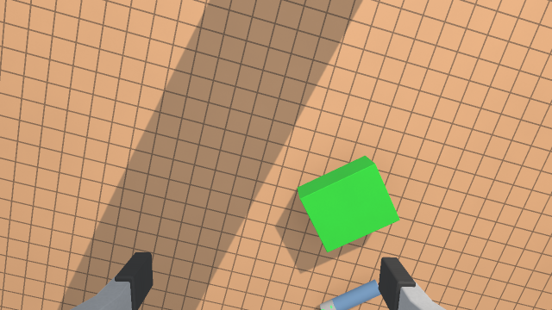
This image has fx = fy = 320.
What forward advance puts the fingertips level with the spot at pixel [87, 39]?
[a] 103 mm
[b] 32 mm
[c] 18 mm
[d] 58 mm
[a] 103 mm
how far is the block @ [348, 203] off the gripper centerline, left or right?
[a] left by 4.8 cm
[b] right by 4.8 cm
[b] right by 4.8 cm
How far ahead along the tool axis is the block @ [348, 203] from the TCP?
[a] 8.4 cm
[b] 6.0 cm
[a] 8.4 cm
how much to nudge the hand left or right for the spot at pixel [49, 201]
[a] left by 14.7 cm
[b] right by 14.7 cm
[a] left by 14.7 cm
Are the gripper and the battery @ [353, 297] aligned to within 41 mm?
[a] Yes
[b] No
[b] No
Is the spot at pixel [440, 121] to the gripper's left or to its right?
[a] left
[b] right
[b] right
